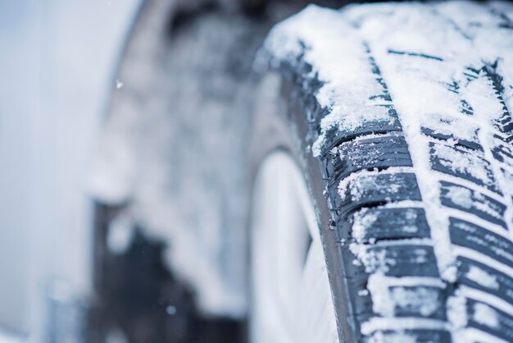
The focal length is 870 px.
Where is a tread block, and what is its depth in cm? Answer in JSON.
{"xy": [385, 224], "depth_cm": 39.1}
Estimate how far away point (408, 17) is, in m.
0.51
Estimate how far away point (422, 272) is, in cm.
37.9
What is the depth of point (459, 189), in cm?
39.8
